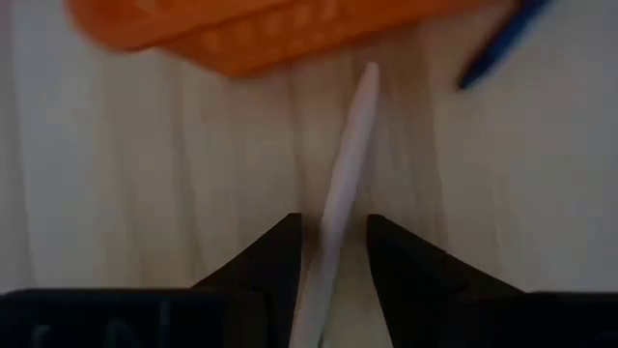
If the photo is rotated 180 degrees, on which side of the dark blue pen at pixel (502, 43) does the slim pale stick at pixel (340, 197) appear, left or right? right
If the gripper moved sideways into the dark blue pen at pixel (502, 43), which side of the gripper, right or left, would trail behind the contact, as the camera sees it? left
